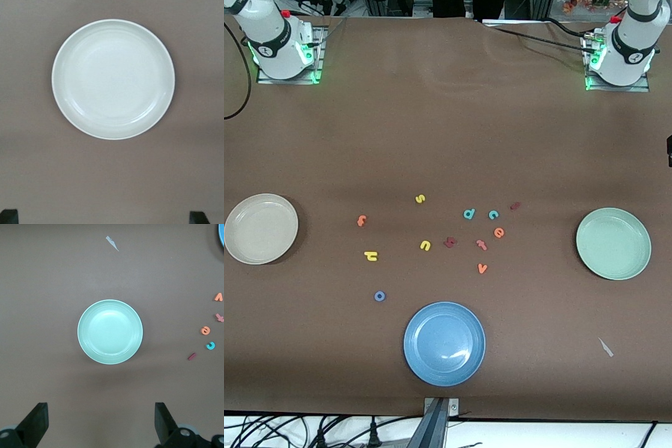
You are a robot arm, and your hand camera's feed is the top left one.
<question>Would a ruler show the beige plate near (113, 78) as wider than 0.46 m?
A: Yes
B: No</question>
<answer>B</answer>
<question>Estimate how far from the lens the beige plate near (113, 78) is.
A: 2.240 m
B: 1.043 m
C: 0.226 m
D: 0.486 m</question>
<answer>D</answer>
